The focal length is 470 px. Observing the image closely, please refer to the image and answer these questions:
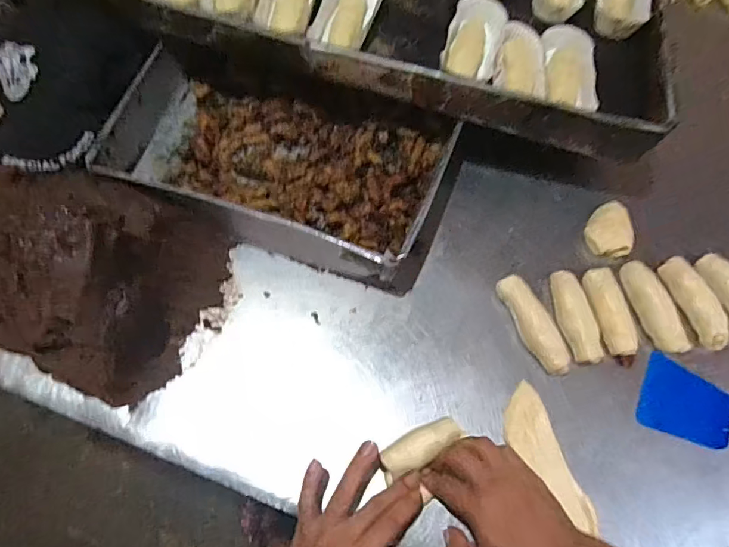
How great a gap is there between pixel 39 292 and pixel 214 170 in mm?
237

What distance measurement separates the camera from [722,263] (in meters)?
0.529

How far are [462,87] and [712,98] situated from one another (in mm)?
444

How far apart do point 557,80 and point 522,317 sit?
0.317m

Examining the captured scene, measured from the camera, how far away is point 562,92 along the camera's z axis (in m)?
0.597

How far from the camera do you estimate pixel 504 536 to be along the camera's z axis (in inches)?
14.00

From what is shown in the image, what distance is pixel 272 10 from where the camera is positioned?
56.4cm

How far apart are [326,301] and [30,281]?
0.269 m

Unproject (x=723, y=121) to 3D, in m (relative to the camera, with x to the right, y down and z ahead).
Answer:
(0.502, -0.212, 0.666)

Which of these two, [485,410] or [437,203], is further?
[437,203]

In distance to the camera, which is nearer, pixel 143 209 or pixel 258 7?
pixel 143 209

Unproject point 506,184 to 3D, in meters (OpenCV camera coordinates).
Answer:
(0.178, -0.111, 0.593)

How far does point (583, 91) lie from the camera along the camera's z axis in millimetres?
580

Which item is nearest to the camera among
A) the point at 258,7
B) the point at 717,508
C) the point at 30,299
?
the point at 30,299

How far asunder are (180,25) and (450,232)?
15.58 inches

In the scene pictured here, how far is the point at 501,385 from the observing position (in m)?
0.479

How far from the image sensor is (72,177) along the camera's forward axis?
1.612 feet

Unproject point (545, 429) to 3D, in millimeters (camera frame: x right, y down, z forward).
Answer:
(176, 151, 456)

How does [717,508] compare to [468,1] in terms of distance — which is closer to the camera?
[717,508]

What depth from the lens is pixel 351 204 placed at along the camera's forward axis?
54.8 cm

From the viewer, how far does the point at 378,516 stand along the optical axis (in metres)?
0.390

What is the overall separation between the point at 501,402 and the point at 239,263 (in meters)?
0.316

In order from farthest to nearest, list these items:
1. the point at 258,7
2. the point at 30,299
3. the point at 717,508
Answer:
the point at 258,7 → the point at 717,508 → the point at 30,299
